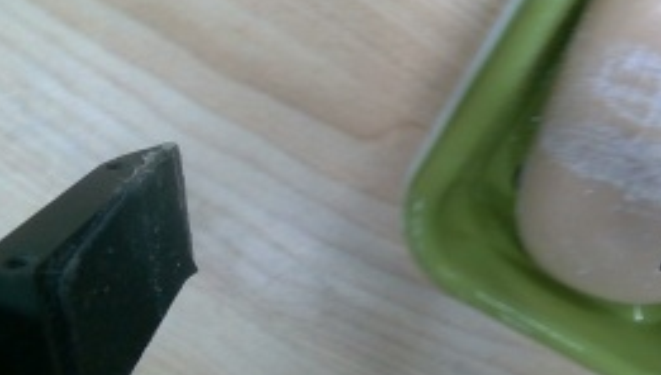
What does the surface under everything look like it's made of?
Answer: It looks like light-coloured wood, or something with a wood-grain finish.
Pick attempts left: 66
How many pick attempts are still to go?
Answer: There are 66 pick attempts left.
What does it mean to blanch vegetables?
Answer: Boil briefly, then chill in ice water.
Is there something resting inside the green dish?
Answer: Yes, a beige item.
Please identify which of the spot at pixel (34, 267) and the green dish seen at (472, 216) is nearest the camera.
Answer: the spot at pixel (34, 267)
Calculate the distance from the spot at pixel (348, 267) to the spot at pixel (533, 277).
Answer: 5.9 cm
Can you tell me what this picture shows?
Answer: A dark gripper finger reaches in from the left over a pale wood-grain surface, with a green dish holding a rounded beige item, possibly a bar of soap, on the right.
